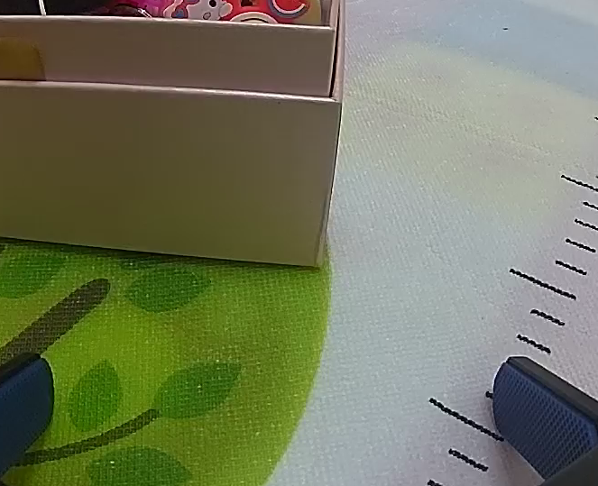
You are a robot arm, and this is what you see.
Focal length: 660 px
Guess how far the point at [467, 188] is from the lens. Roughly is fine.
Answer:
206mm
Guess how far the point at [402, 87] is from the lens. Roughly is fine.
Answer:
252mm
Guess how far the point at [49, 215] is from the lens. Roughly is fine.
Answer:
171mm
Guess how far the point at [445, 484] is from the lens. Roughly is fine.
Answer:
131mm
